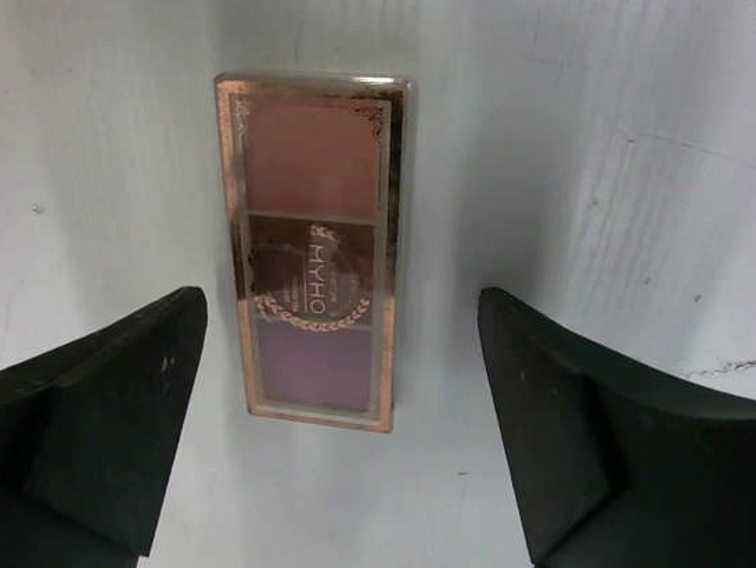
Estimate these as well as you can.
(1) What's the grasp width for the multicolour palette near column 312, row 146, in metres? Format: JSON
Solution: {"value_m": 0.046}
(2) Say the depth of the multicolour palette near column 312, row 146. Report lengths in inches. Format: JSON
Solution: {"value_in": 5.4}
